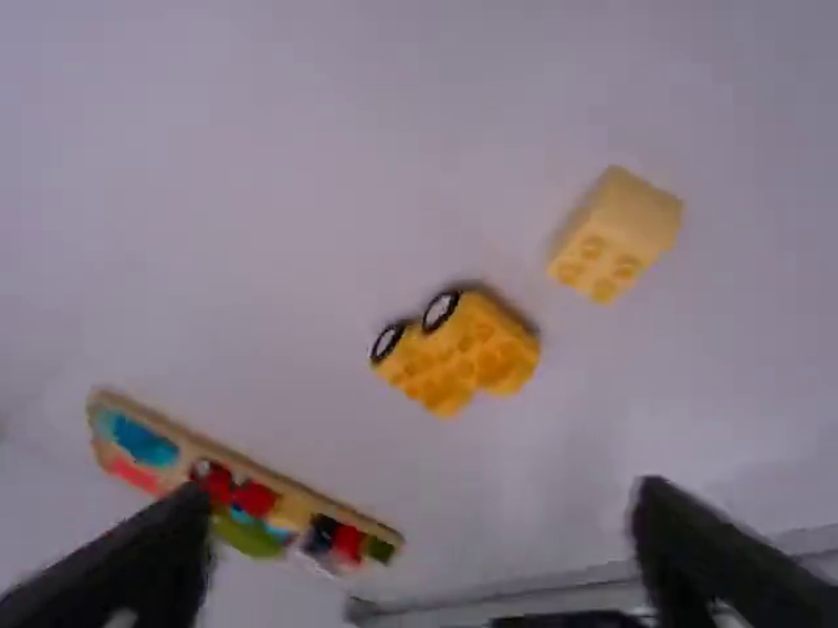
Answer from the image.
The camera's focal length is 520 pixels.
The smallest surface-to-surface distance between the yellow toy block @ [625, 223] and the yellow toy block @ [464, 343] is 1.7 in.
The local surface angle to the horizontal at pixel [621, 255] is 3°.
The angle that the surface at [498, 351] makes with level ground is 22°.
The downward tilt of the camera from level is 40°.
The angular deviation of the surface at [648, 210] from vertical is 32°.
